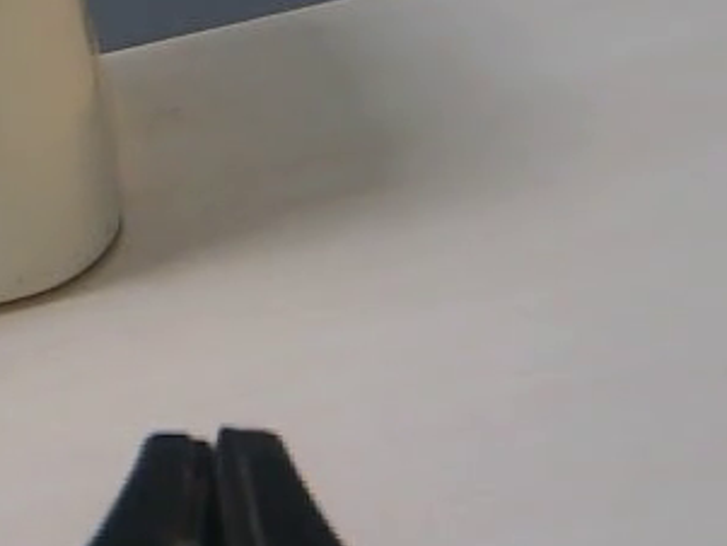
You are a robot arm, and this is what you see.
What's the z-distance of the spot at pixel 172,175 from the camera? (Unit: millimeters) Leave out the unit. 544
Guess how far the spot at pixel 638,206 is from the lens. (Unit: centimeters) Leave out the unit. 47.9
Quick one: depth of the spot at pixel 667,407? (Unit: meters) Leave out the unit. 0.391
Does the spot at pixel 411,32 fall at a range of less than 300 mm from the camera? no
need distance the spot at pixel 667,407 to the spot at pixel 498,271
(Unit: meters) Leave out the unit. 0.089
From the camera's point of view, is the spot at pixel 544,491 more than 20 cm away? yes
